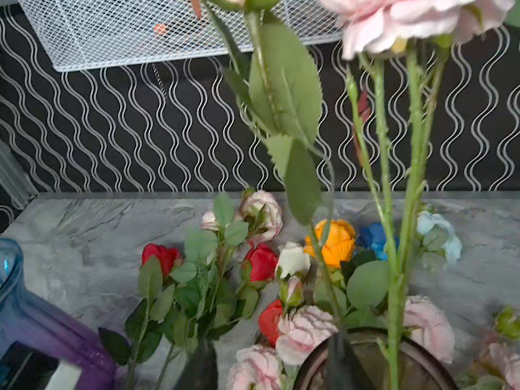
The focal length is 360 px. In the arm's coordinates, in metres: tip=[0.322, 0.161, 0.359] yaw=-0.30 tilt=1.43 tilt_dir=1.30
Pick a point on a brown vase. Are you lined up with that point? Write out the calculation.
Brown vase: at (437, 375)
Spot straight below the gripper: below the picture
Gap right in the picture ≈ 0.073 m
Gap up in the picture ≈ 0.051 m
Picture right, in the arm's axes = (cos(yaw), sin(yaw)) = (cos(-0.30), sin(-0.30)) = (0.955, -0.296)
Picture up, in the arm's axes = (-sin(yaw), cos(yaw)) = (0.296, 0.955)
Move = gap right × picture right + gap up × picture up = 0.073 × (0.955, -0.296) + 0.051 × (0.296, 0.955) = (0.085, 0.027) m
New position = tip + move = (0.322, 0.161) + (0.085, 0.027) = (0.407, 0.188) m
Length of the move = √(0.085² + 0.027²) = 0.089 m
Lined up (within 0.02 m)? 0.089 ≥ 0.02, so no
